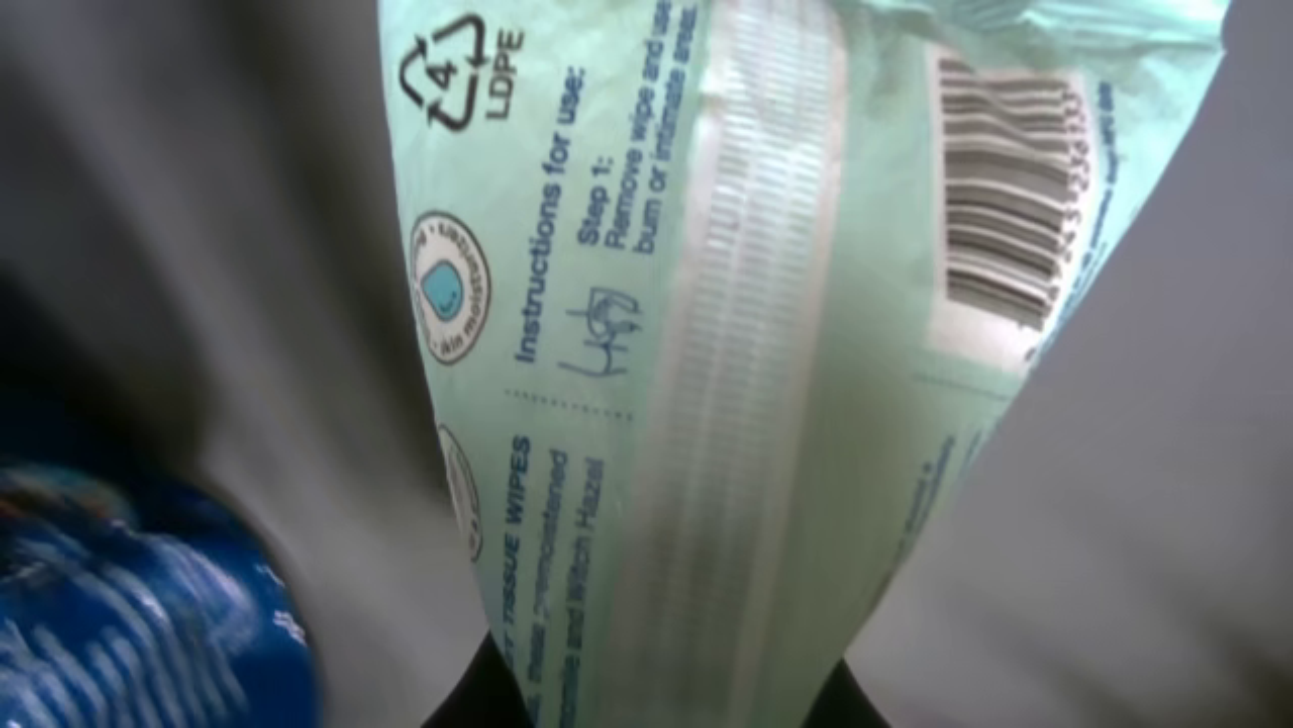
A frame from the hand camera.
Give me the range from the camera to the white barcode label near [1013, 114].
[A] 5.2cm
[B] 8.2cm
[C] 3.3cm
B
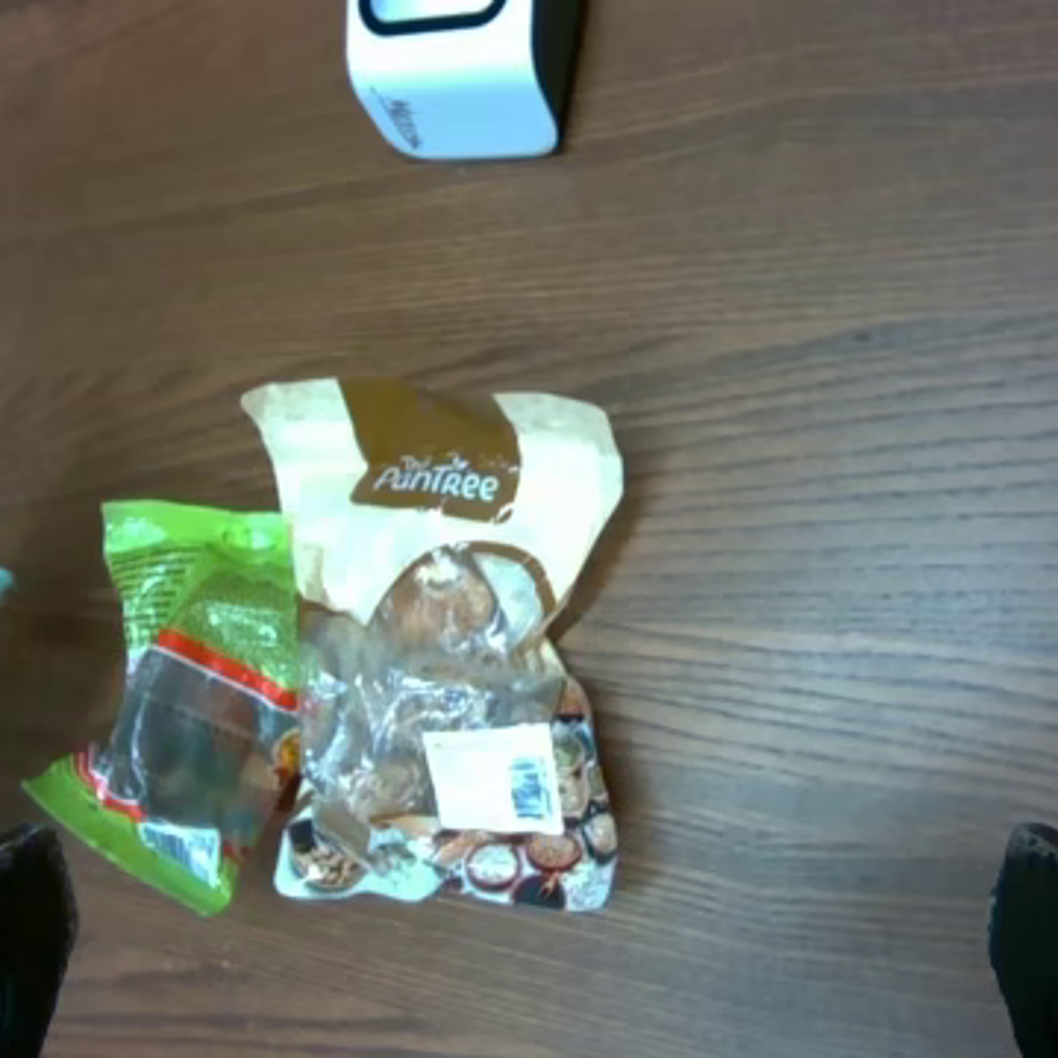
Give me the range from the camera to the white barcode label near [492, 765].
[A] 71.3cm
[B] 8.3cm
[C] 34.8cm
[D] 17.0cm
C
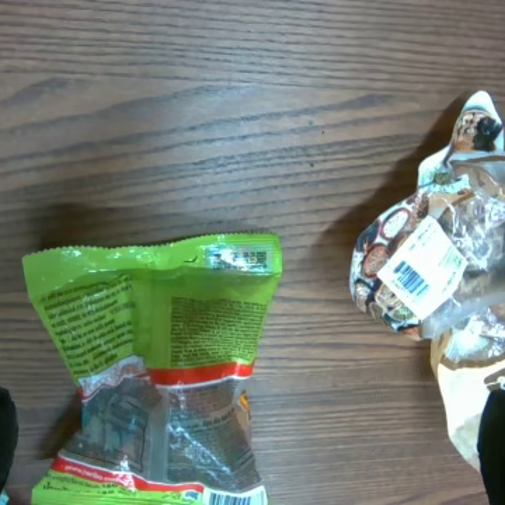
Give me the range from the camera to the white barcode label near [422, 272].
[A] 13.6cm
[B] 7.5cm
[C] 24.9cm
C
